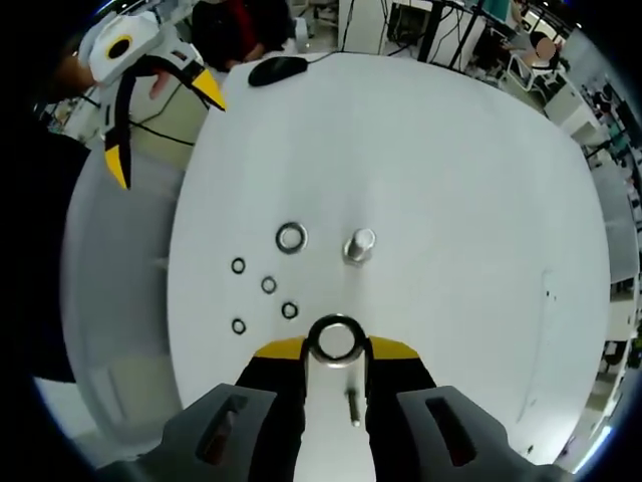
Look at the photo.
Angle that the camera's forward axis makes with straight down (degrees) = 12 deg
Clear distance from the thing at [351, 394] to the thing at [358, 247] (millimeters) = 138 mm
